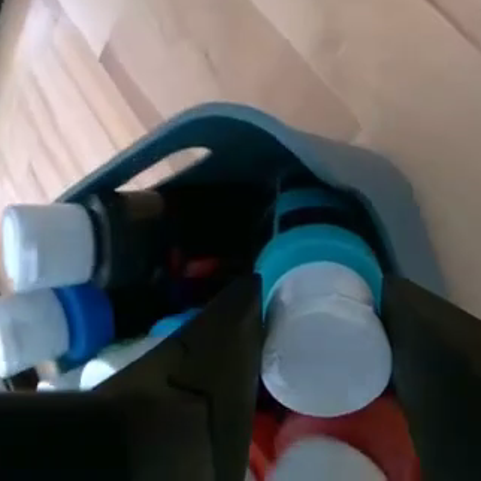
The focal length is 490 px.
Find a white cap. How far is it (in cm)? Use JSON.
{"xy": [45, 229], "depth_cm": 14.2}
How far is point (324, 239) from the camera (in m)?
0.110
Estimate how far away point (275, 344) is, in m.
0.095
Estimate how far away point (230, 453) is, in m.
0.073
